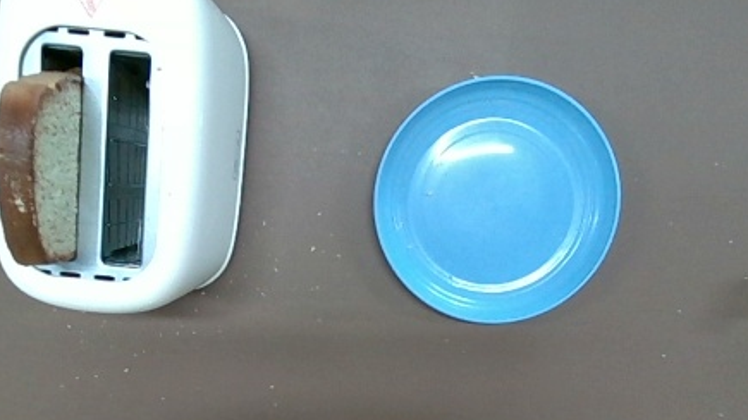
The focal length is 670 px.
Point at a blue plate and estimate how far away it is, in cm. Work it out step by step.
Position in the image: (499, 178)
Opposite edges: (497, 76), (497, 322)
Apparent size = 322 - 76 = 246 px
Real size ≈ 19.8 cm
Depth = focal length * real size / apparent size = 670 * 19.8 / 246 = 53.9 cm
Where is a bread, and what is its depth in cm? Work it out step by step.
Position in the image: (38, 124)
Opposite edges: (38, 74), (38, 262)
Apparent size = 262 - 74 = 188 px
Real size ≈ 10.0 cm
Depth = focal length * real size / apparent size = 670 * 10.0 / 188 = 35.6 cm
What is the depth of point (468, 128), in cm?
54.4
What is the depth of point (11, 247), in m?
0.36
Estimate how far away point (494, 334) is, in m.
0.58
